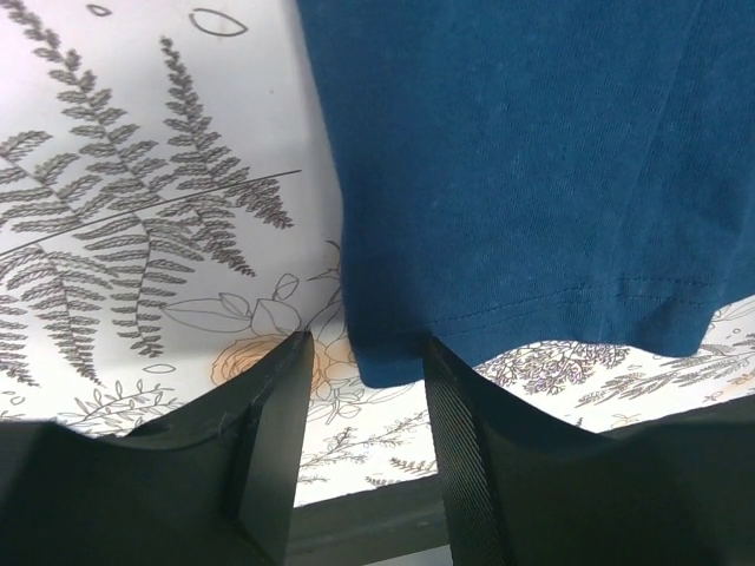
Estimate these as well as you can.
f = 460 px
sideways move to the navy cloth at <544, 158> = right by 4.4 centimeters
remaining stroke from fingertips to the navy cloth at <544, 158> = 1.5 centimeters
